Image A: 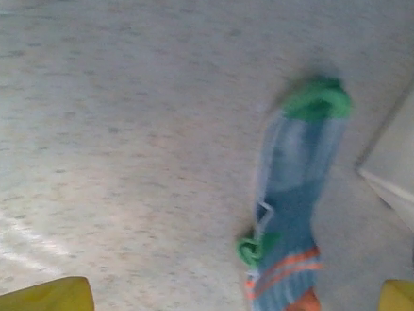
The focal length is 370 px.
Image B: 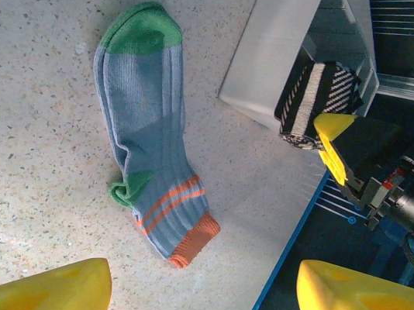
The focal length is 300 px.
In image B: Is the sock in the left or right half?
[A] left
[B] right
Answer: A
